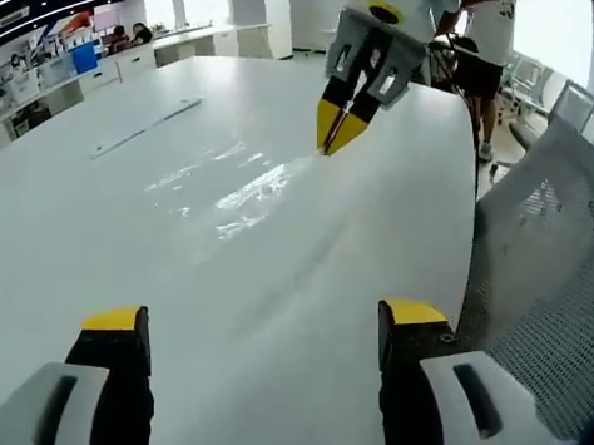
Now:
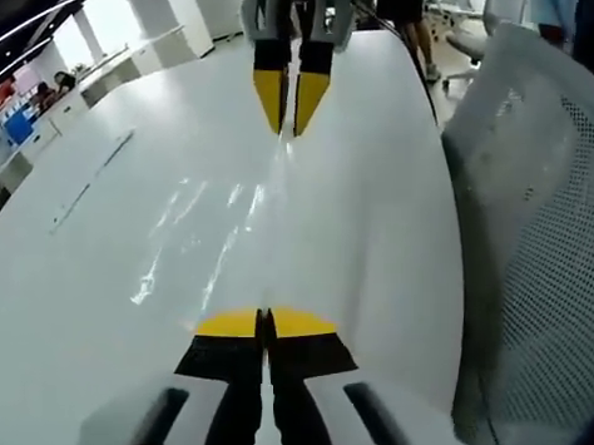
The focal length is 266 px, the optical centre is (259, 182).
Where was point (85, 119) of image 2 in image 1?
[150, 76]
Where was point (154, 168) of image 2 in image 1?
[211, 139]
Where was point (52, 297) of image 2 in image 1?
[67, 213]
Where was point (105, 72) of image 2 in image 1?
[183, 40]
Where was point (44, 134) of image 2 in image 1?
[106, 74]
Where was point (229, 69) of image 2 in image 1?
[301, 82]
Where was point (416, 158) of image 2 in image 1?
[447, 214]
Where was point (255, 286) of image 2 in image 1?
[273, 268]
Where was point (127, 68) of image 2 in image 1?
[205, 43]
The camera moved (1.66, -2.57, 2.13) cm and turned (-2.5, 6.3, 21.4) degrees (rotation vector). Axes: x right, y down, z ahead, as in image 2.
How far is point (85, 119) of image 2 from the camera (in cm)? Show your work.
Same point in image 1: (150, 76)
Lens distortion: too large to triangulate
Depth ≈ 88.9 cm
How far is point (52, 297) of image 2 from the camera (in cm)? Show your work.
Same point in image 1: (67, 213)
Lens distortion: too large to triangulate
Depth ≈ 26.1 cm
